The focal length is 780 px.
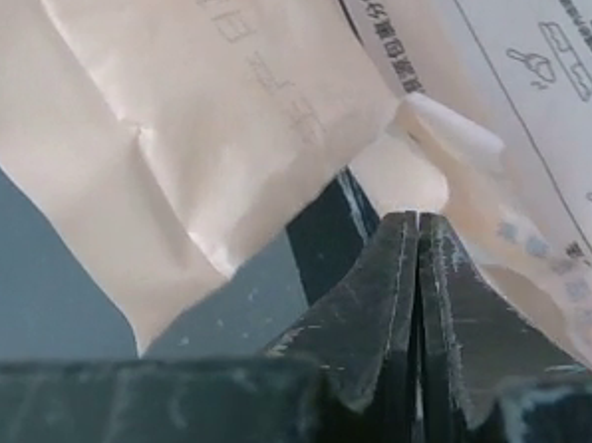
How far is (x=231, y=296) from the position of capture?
0.447 meters

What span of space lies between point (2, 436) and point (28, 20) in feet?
0.325

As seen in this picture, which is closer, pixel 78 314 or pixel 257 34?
pixel 257 34

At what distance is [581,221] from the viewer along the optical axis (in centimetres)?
19.0

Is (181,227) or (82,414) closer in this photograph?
(82,414)

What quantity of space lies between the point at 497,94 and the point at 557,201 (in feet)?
0.104

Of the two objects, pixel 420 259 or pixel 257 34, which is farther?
pixel 257 34

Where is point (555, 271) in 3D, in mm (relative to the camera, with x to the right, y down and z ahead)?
(62, 12, 184)

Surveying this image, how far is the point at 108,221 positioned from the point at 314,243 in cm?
28.4

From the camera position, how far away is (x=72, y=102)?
0.122m

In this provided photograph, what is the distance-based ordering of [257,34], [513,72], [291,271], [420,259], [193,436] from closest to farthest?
[193,436] < [420,259] < [257,34] < [513,72] < [291,271]

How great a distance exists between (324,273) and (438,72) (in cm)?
21.4

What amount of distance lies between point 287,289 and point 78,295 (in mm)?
196

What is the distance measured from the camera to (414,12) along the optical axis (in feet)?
0.643

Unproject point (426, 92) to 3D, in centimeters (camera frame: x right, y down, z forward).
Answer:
(3.3, -3.2, 19.3)

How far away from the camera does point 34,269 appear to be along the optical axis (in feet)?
1.957

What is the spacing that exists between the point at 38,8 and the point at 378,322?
0.238 ft

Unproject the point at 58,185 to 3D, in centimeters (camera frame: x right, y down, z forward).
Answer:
(-3.4, -0.6, 12.0)

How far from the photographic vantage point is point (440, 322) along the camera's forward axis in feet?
0.300

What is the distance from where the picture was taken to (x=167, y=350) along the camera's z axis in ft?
1.589

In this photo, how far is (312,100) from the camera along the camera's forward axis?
0.137 meters

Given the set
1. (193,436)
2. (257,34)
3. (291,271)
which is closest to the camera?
(193,436)

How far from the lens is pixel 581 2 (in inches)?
7.95
